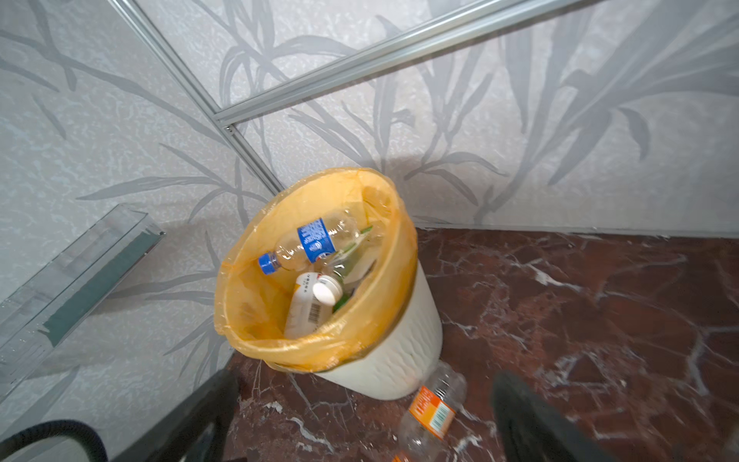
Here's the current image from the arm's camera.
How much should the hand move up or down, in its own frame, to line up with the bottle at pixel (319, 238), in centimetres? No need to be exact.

11 down

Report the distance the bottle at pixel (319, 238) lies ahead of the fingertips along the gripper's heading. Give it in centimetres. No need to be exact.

31

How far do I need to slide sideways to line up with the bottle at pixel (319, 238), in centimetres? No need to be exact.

7 left

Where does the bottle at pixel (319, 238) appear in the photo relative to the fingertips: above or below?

above

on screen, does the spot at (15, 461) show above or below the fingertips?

below

